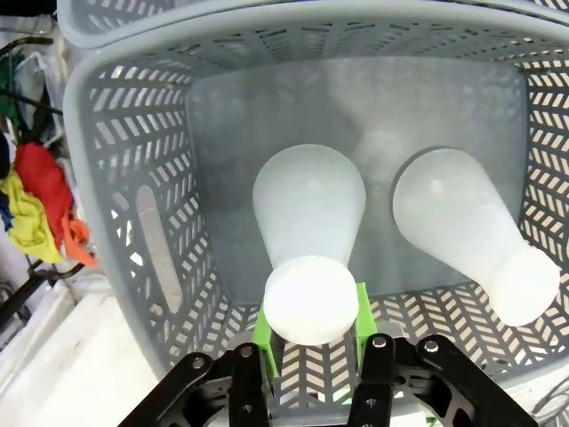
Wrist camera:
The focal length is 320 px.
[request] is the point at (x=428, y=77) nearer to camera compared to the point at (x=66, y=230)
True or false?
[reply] true
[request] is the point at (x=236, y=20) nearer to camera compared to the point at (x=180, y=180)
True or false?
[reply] true
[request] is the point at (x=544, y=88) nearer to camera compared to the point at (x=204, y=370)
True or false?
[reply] false
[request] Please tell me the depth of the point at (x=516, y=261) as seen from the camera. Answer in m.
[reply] 0.120 m
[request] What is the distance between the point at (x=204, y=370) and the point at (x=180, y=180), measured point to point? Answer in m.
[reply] 0.147 m
